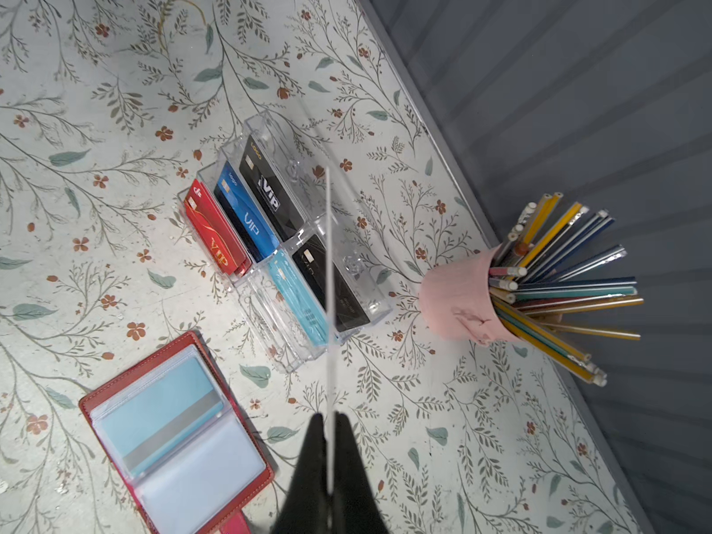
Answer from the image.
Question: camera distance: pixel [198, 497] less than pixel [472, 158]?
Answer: yes

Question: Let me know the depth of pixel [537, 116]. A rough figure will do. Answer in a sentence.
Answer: Its depth is about 15 in.

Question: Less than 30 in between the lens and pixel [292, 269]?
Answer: yes

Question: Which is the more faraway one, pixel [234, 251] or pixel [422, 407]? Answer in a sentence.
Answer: Pixel [422, 407] is more distant.

